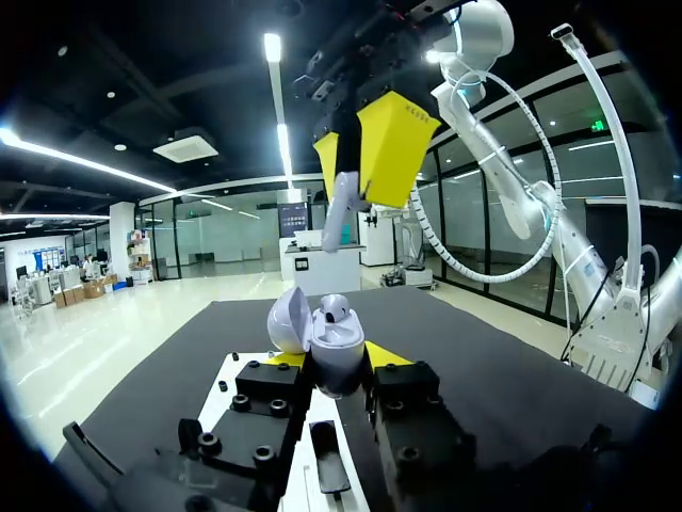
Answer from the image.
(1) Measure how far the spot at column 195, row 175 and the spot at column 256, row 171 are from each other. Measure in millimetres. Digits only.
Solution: 1423
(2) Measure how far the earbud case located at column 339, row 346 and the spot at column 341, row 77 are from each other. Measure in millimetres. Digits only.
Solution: 141
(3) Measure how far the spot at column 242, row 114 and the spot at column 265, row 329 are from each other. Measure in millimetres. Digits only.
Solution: 3088
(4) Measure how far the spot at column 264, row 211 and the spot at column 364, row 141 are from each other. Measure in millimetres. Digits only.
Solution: 5014
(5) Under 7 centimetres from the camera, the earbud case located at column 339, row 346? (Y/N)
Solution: N
